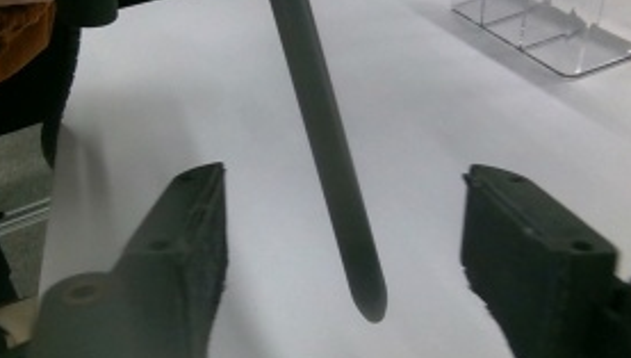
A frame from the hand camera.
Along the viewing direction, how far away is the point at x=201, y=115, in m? ~0.317 m.
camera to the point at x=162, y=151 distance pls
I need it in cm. ~29.3 cm.
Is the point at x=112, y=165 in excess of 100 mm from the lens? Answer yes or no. Yes.
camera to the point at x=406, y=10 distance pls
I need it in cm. ~38.8 cm.
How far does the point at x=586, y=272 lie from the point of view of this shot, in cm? ~7.0 cm.
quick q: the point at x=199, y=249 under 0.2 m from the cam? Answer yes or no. Yes.
